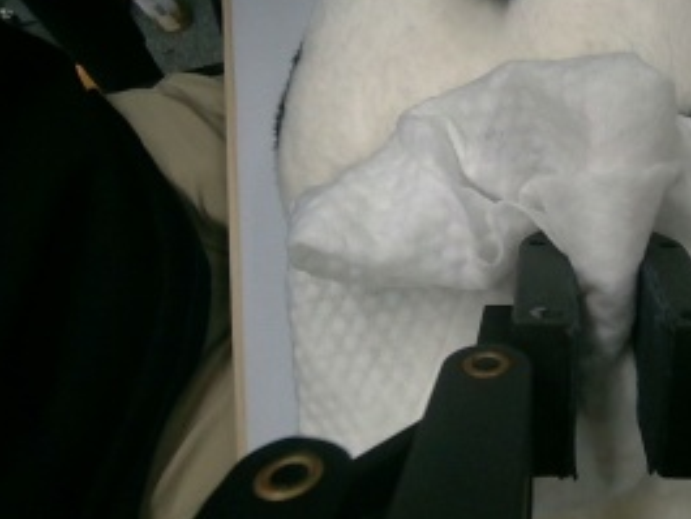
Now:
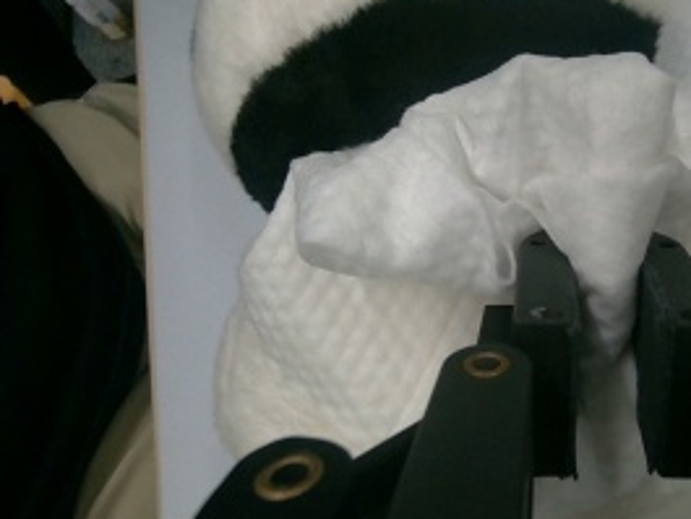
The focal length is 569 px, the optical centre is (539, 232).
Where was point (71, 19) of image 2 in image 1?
[131, 10]
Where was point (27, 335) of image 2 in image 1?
[106, 311]
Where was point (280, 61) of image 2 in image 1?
moved
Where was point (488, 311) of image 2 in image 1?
on the gripper
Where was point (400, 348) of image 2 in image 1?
hidden
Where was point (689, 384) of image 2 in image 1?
on the gripper
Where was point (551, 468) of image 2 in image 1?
on the gripper
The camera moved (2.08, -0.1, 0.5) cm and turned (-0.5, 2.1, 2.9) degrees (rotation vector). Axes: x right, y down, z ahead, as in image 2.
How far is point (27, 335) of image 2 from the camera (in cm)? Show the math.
Match in image 1: (106, 311)
Lens distortion: small
With the camera's turn undone = (106, 311) rotated by (0.5, -2.1, -2.9) degrees = (77, 331)
Shift in x = 77 − 27 = 50 px
Pixels from centre = 77 − 539 = -462 px
Depth = (focal length × move right − pixels from centre × move ahead) / shift = (569 × 2.08 − (-462) × 0.5) / 50 = (1183.52 − (-231)) / 50 = 1414.52 / 50 = 28.3 cm
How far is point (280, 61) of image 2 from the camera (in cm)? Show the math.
Match in image 1: it moved, so can't triangulate
Depth by eye ≈ 11.6 cm
